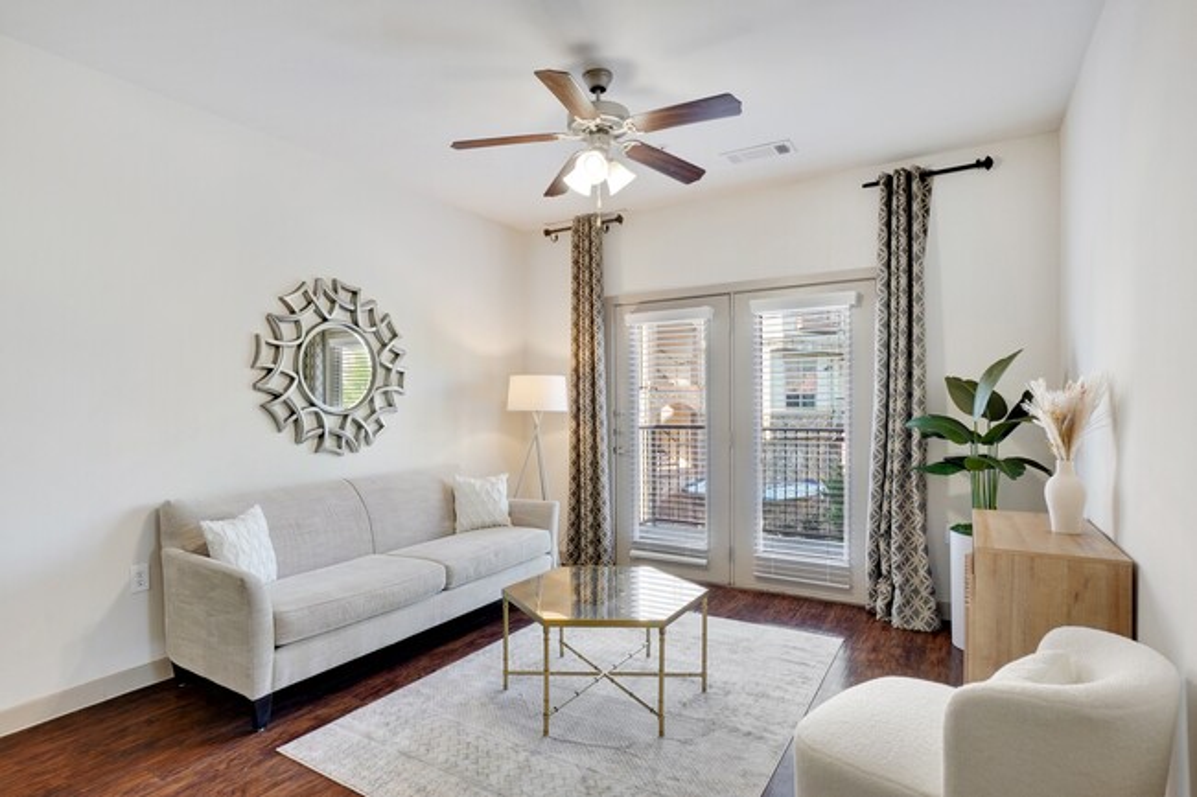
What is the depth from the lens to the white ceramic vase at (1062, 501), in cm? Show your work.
Edge pixels: (1065, 460), (1065, 534)
Physical size across the view ≈ 27.2 cm
Apparent size = 534 - 460 = 74 px
Focal length ≈ 640 px
Depth = focal length · physical size / apparent size = 640 · 27.2 / 74 = 235.2 cm
